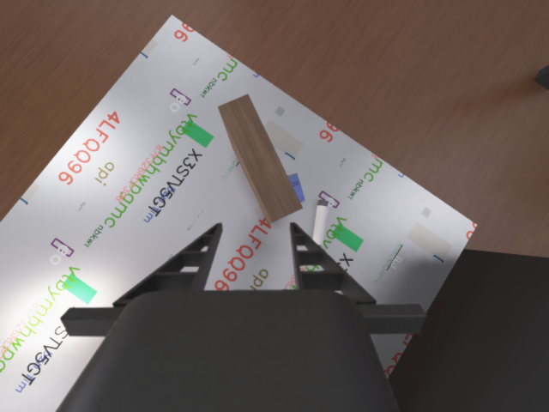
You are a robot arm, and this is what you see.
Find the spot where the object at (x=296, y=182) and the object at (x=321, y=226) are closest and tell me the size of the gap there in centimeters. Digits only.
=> 2.3
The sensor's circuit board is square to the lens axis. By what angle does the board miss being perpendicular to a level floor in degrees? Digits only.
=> 84
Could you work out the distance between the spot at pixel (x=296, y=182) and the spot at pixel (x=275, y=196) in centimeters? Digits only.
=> 16.2
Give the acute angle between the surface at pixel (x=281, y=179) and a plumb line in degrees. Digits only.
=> 90
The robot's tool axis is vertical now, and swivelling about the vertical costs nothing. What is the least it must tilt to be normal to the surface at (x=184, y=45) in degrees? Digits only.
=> 0
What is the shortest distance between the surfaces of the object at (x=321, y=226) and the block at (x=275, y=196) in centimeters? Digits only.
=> 4.9
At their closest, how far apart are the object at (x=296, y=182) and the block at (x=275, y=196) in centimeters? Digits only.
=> 1.9
